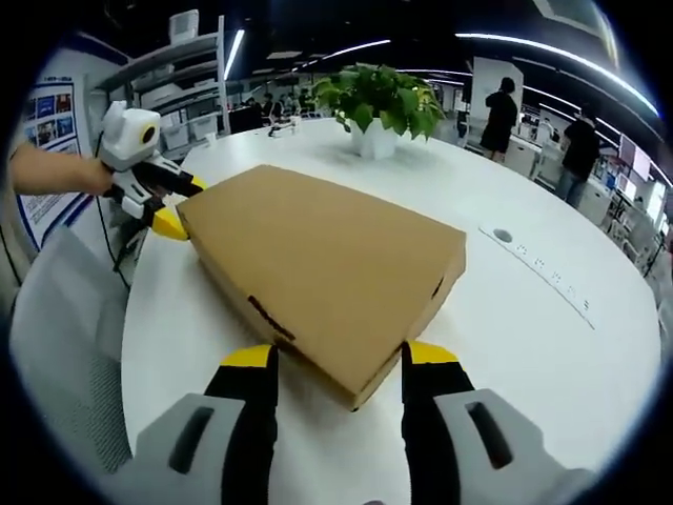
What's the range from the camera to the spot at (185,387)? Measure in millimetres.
143
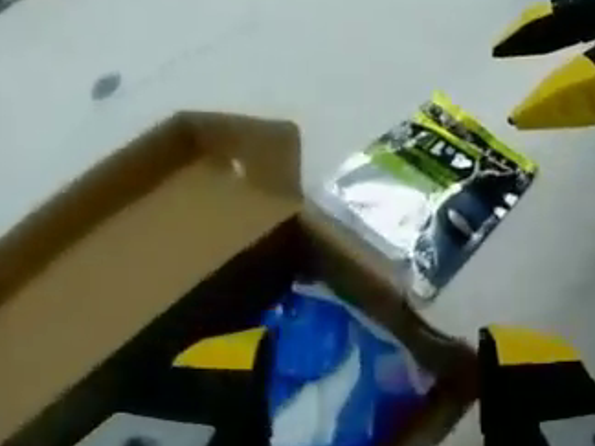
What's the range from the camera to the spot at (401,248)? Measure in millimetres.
261
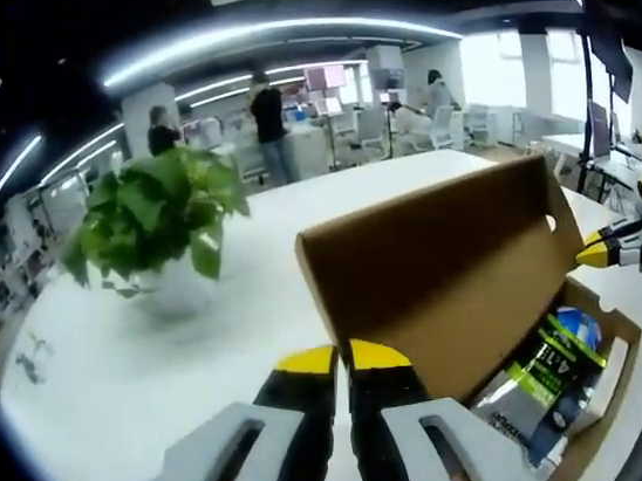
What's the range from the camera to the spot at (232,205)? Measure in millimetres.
447
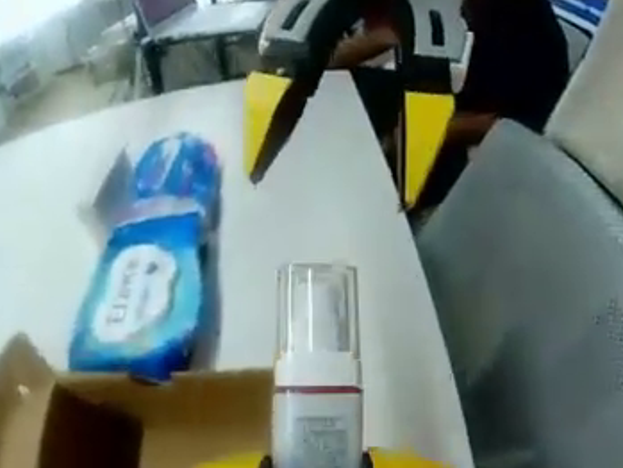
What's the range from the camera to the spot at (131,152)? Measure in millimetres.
557
